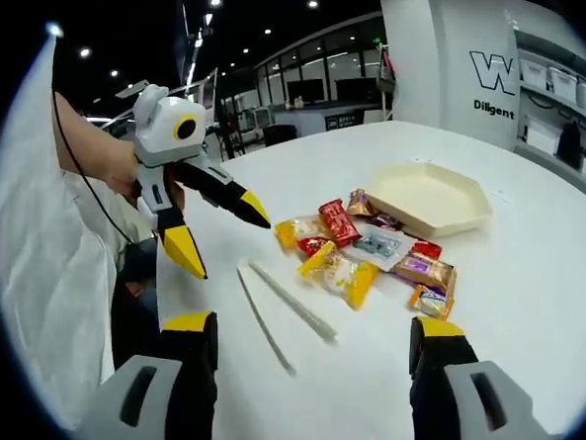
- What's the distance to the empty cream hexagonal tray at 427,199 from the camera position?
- About 0.290 meters.
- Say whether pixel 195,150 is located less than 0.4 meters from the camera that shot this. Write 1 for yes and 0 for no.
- 1
